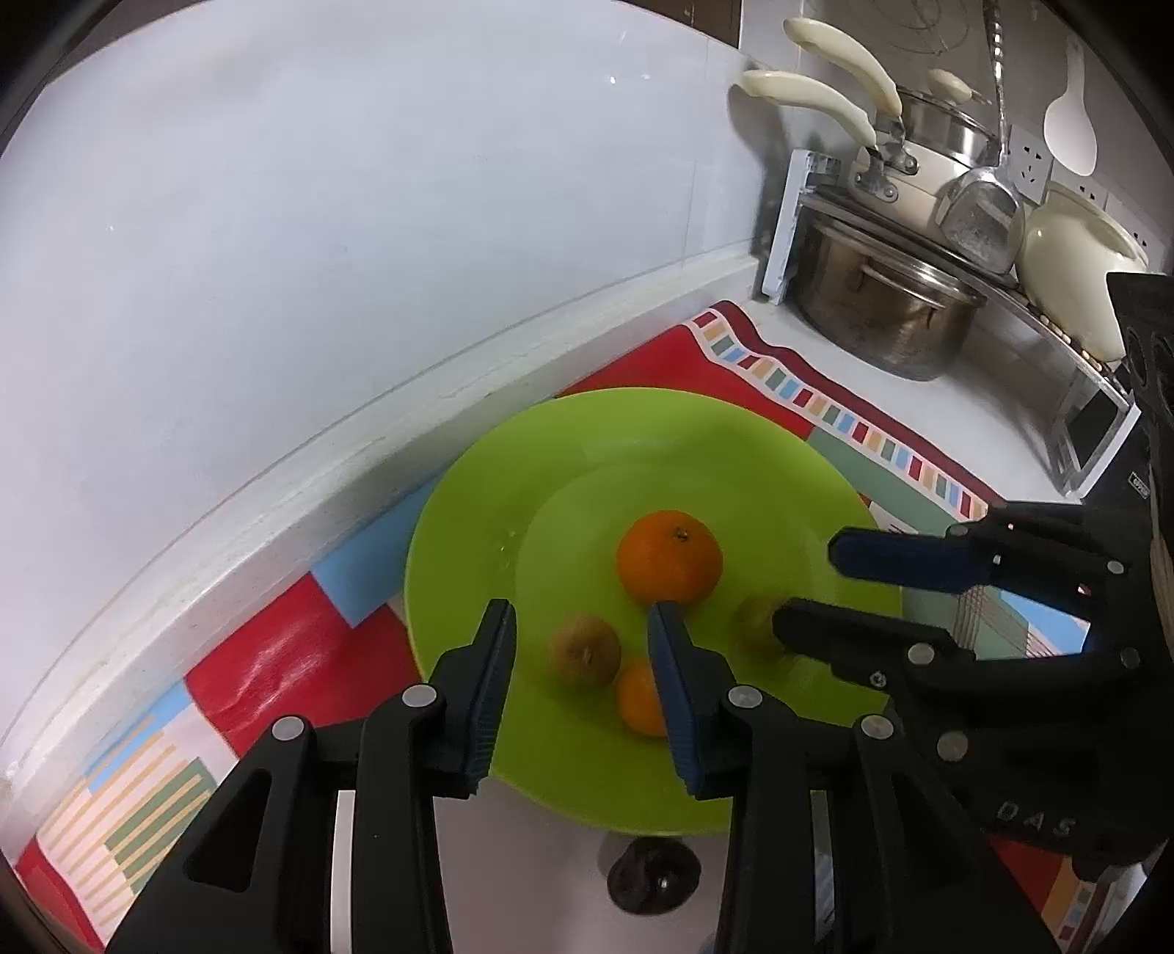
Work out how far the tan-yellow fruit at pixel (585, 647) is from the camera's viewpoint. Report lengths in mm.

I'd say 146 millimeters.

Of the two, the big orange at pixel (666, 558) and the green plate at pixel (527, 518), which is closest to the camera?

The big orange is nearer the lens.

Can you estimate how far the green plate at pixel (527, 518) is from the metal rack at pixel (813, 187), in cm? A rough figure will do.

Straight line: 38 centimeters.

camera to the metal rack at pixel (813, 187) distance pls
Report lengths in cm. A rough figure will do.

About 30 centimeters from the camera.

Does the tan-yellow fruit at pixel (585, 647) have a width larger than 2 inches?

Nope

